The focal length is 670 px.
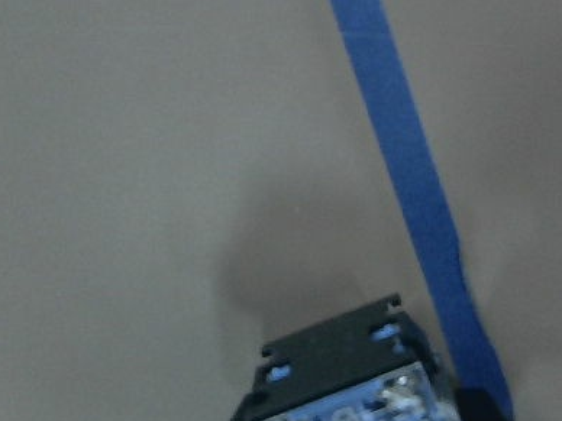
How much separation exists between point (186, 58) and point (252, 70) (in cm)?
1.5

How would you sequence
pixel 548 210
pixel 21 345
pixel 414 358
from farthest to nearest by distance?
pixel 21 345 > pixel 548 210 > pixel 414 358

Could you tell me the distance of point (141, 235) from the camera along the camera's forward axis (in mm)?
161

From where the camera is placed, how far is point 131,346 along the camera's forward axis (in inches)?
6.64

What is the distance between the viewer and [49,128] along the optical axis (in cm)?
15.9

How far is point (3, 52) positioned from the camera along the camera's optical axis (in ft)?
0.51

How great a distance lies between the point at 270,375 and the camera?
0.14 m

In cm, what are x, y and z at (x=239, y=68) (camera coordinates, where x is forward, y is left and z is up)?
(14.8, 0.9, 3.1)

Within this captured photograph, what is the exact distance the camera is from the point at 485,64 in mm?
139

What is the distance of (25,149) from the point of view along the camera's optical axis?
0.528 feet

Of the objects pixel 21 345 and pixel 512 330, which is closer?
pixel 512 330

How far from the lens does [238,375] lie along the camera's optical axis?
166mm

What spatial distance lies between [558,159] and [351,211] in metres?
0.05

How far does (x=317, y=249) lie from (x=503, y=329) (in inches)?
1.81

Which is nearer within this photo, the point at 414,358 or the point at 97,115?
the point at 414,358

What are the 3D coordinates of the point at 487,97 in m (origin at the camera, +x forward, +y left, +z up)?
(0.141, -0.044, 0.024)

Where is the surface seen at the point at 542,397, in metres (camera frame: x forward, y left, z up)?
(0.154, -0.060, -0.043)

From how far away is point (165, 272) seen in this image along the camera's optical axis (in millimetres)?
162

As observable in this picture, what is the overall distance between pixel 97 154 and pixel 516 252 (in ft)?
0.32

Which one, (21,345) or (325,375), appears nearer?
(325,375)

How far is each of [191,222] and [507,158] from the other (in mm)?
73

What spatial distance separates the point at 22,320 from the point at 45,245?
0.02 m

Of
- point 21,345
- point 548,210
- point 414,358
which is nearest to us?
point 414,358
